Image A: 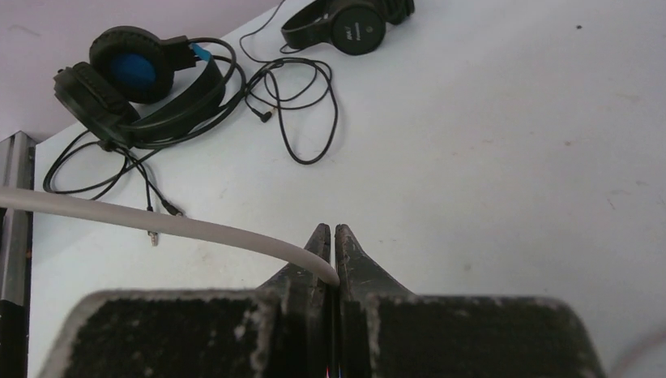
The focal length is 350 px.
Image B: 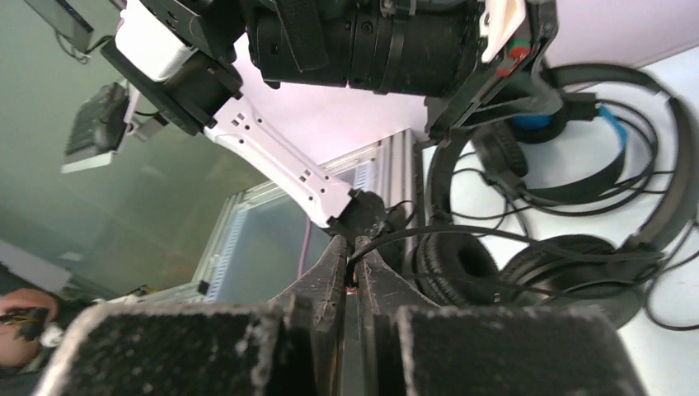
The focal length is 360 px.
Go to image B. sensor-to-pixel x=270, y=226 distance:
83.6 cm
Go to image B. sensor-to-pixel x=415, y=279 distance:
24.2 cm
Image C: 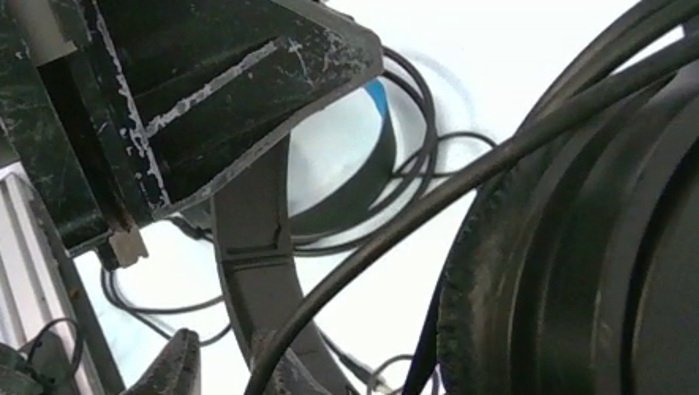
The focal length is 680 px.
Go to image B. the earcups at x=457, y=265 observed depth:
24.1 cm
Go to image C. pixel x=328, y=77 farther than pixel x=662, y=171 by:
9.7 cm
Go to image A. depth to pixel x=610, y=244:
21.8 cm
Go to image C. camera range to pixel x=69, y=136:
13.2 cm
